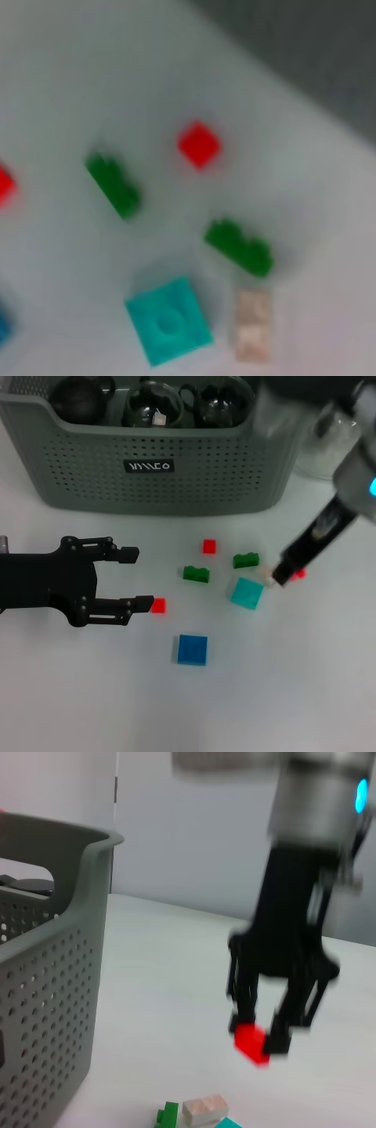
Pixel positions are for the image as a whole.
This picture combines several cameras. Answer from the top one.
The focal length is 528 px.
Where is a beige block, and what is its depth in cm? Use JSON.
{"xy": [254, 324], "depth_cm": 24.0}
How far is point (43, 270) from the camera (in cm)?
26.4
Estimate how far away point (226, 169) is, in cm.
25.9
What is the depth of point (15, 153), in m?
0.27
